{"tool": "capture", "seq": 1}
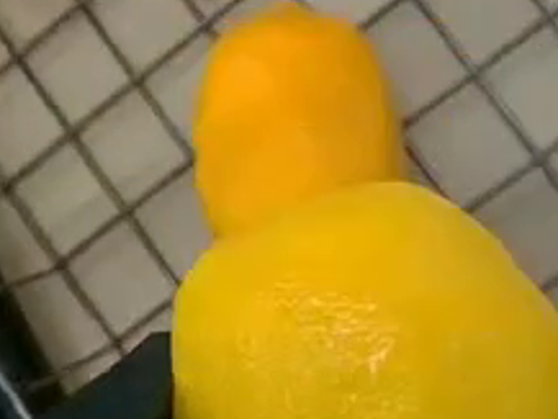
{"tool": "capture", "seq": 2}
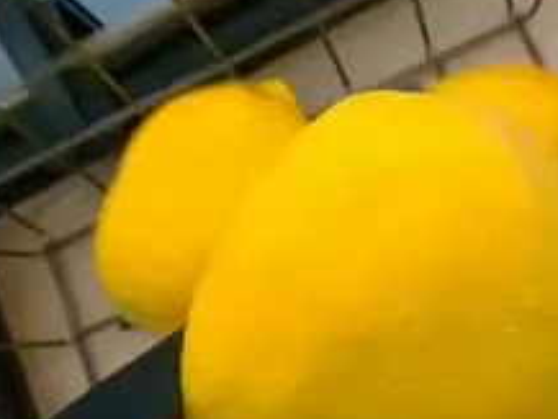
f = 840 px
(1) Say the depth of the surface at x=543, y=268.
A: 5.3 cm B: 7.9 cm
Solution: B
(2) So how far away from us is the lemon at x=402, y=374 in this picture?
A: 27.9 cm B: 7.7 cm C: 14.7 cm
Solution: B
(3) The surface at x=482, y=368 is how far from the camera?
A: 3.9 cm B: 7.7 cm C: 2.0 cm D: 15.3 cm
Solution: B
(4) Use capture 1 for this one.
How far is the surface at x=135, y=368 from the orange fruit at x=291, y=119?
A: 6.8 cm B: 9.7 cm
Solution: B
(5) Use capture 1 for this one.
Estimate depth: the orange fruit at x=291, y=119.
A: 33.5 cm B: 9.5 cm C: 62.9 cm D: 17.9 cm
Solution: D
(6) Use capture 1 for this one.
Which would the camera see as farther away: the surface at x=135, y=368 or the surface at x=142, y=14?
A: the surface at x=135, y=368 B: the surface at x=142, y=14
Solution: B
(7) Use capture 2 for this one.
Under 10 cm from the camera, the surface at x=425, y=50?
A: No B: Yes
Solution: A
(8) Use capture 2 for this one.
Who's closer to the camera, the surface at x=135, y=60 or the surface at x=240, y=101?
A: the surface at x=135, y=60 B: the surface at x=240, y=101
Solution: B
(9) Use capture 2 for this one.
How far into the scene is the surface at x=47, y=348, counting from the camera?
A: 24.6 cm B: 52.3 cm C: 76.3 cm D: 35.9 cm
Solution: A
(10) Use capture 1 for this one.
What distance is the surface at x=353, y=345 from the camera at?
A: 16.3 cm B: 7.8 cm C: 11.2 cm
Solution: B
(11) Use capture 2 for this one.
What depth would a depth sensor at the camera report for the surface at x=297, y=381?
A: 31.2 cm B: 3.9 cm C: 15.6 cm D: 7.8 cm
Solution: D
